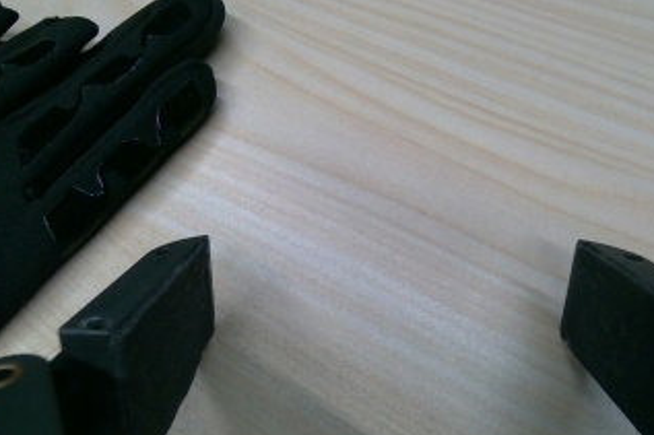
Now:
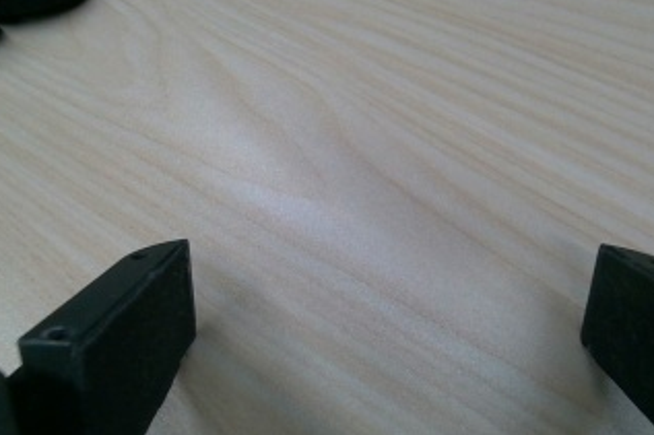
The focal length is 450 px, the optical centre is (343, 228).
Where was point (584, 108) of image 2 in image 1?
[425, 5]
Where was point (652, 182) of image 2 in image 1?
[475, 53]
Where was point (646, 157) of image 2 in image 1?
[472, 37]
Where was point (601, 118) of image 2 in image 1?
[438, 11]
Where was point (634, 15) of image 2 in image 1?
out of view
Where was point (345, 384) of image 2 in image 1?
[213, 205]
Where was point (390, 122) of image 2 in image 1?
[262, 24]
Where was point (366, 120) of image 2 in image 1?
[241, 24]
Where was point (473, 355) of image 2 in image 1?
[318, 178]
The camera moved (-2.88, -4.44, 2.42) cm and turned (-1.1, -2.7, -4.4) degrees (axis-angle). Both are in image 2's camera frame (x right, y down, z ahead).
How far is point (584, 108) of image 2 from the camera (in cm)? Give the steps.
In image 1: (425, 5)
Lens distortion: small
Corrected for the turn = (425, 5) rotated by (1.1, 2.7, 4.4) degrees = (466, 0)
Parallax in x = 466 - 584 = -118 px
Pixels from centre = 466 - 343 = 123 px
Depth = (focal length × move right - pixels from centre × move ahead) / parallax = (450 × (-2.88) - 123 × 2.42) / (-118) = (-1296 - 297.66) / (-118) = -1593.66 / (-118) = 13.5 cm
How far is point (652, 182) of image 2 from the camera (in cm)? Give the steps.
In image 1: (475, 53)
Lens distortion: small
Corrected for the turn = (475, 53) rotated by (1.1, 2.7, 4.4) degrees = (513, 52)
Parallax in x = 513 - 652 = -139 px
Pixels from centre = 513 - 343 = 170 px
Depth = (focal length × move right - pixels from centre × move ahead) / parallax = (450 × (-2.88) - 170 × 2.42) / (-139) = (-1296 - 411.4) / (-139) = -1707.4 / (-139) = 12.3 cm
